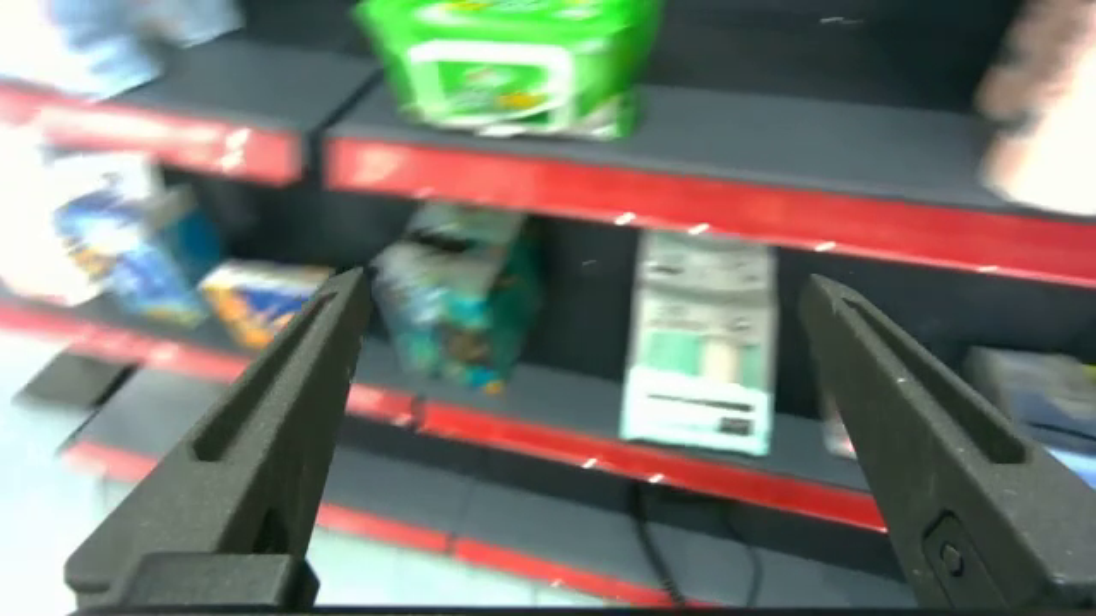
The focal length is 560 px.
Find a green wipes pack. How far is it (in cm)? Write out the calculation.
Location: (514, 59)
Endpoints: (386, 70), (639, 70)
Size in the image = 639 - 386 = 253 px
Actual size ≈ 19.0 cm
Distance from the camera = focal length × actual size / size in the image = 560 × 19.0 / 253 = 42.1 cm
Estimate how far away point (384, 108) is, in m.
0.475
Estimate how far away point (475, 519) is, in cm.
94.8
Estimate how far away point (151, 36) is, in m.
0.573
